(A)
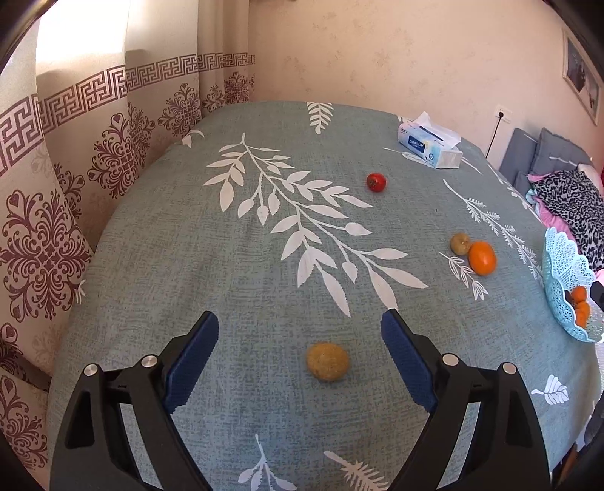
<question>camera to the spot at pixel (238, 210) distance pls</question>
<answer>It's 246 millimetres away.</answer>
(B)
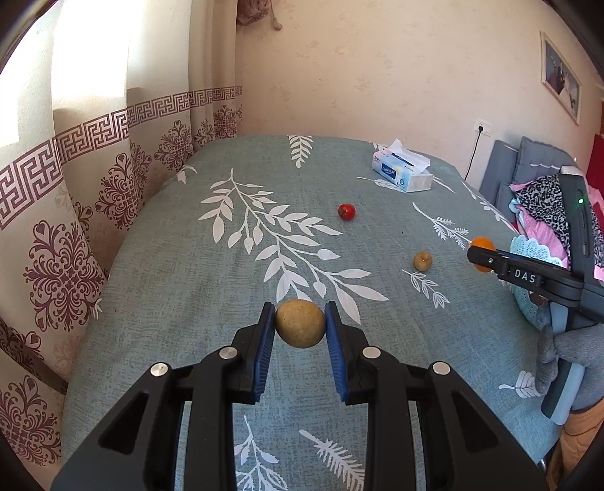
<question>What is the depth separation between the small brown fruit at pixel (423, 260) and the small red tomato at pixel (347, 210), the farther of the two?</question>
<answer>Something like 72 millimetres.</answer>
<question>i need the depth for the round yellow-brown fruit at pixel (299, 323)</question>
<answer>It's about 112 millimetres away.</answer>
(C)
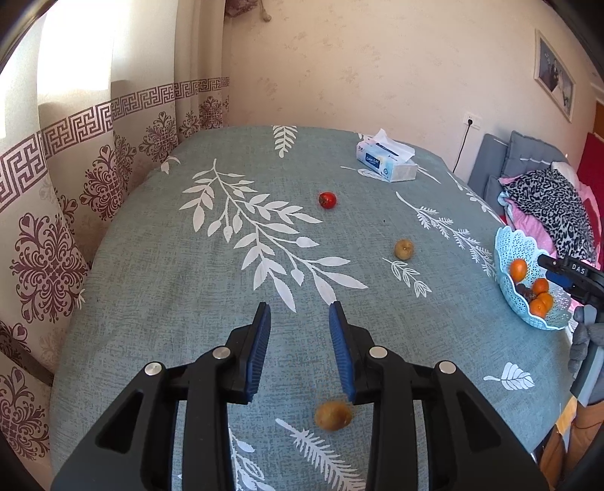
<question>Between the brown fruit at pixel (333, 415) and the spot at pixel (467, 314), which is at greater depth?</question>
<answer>My answer is the spot at pixel (467, 314).</answer>
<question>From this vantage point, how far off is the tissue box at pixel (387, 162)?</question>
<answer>Roughly 434 millimetres.</answer>
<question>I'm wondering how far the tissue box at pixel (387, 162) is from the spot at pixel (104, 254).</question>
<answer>~509 millimetres</answer>
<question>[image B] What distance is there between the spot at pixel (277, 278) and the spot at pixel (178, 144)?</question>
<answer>I'd say 463 millimetres.</answer>
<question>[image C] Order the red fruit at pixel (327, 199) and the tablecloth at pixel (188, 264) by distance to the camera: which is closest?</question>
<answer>It's the tablecloth.</answer>
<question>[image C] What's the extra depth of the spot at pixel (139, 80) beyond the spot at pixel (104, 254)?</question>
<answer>About 114 millimetres further away.</answer>
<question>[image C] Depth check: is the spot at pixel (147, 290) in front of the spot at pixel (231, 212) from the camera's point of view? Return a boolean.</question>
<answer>true</answer>
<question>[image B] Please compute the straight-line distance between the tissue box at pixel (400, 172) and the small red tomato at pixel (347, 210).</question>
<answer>Around 196 millimetres, point to point.</answer>
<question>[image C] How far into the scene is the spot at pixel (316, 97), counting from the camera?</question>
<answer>Approximately 1013 millimetres.</answer>
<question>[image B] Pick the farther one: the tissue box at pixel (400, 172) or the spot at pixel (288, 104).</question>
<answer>The spot at pixel (288, 104), it's more distant.</answer>
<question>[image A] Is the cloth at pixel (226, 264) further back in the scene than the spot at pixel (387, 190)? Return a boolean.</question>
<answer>false</answer>
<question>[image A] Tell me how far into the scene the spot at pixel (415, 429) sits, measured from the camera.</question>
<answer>I'd estimate 111 millimetres.</answer>
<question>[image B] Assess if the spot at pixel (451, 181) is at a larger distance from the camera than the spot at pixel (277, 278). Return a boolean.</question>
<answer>true</answer>
